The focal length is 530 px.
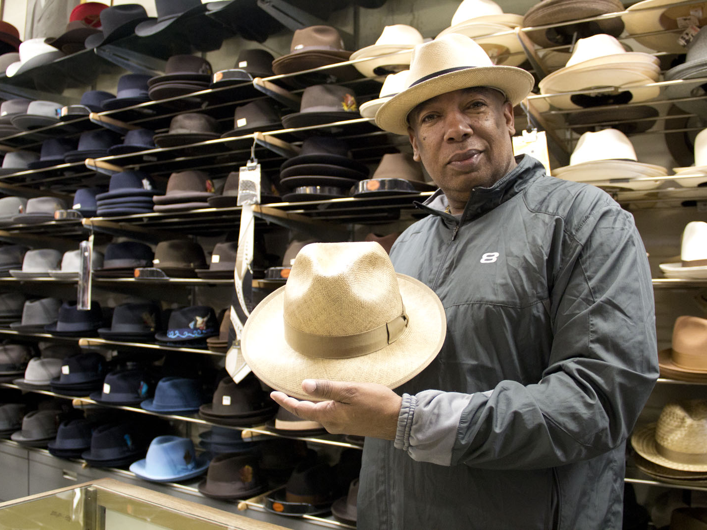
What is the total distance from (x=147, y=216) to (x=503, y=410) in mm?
2913

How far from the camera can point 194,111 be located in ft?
10.7

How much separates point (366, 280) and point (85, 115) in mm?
3356

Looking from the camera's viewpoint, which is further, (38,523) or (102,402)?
(102,402)

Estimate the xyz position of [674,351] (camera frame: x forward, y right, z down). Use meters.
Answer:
(1.97, 1.22, 0.33)

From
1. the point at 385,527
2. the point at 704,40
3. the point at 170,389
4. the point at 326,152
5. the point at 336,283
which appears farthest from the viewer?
the point at 170,389

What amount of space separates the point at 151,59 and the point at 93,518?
3342 millimetres

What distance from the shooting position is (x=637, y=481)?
6.36 ft

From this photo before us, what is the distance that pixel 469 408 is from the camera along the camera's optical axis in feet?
2.99

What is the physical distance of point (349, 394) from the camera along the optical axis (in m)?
0.88

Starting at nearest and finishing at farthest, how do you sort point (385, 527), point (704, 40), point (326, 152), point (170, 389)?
1. point (385, 527)
2. point (704, 40)
3. point (326, 152)
4. point (170, 389)

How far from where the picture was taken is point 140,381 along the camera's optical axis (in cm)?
340

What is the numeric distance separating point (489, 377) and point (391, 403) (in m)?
0.29

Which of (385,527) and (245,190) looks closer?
(385,527)

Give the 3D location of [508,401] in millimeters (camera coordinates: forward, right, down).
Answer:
(910, 269, 238)

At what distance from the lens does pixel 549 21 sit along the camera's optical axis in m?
2.09

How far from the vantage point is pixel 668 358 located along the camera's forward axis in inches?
79.8

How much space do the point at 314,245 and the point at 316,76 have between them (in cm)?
198

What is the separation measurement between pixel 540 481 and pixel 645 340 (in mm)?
347

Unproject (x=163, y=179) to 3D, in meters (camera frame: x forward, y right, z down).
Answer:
(3.86, -1.39, -0.63)

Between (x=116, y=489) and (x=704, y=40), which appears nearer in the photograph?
(x=116, y=489)

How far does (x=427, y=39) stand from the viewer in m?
2.76

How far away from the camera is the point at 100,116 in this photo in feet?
11.4
